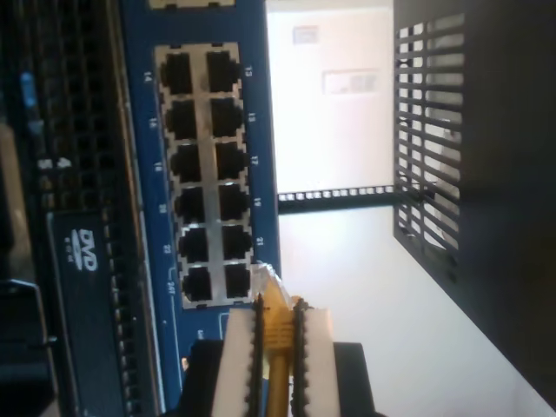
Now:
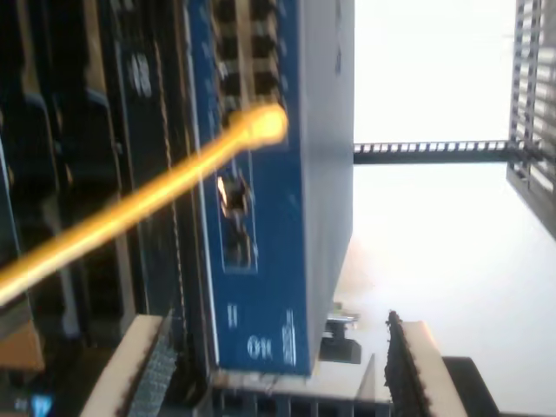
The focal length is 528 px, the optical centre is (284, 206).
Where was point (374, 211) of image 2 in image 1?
hidden
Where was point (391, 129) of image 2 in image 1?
hidden
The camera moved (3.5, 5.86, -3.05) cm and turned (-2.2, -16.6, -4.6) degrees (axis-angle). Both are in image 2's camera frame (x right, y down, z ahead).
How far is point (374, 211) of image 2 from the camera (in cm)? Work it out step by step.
In image 1: hidden, so can't triangulate
Estimated depth ≈ 92.4 cm
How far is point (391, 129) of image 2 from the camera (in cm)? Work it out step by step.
In image 1: hidden, so can't triangulate
Estimated depth ≈ 85.6 cm
